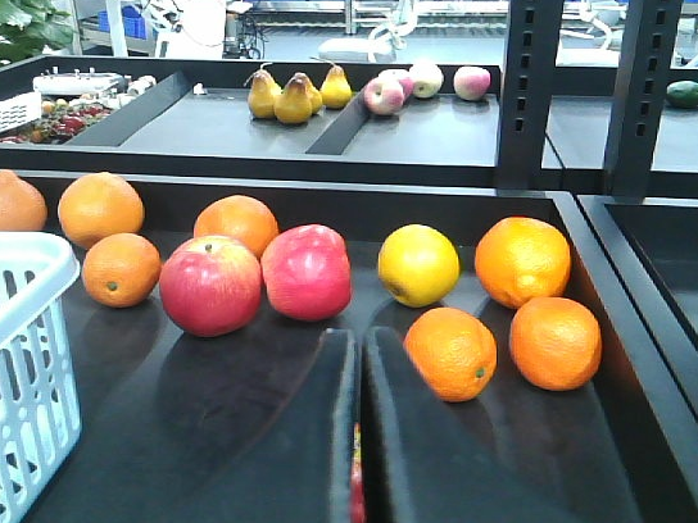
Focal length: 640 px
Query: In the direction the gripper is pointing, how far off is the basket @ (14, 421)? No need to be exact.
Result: approx. 21 cm
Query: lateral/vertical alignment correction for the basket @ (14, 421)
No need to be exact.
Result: left 20 cm, down 17 cm
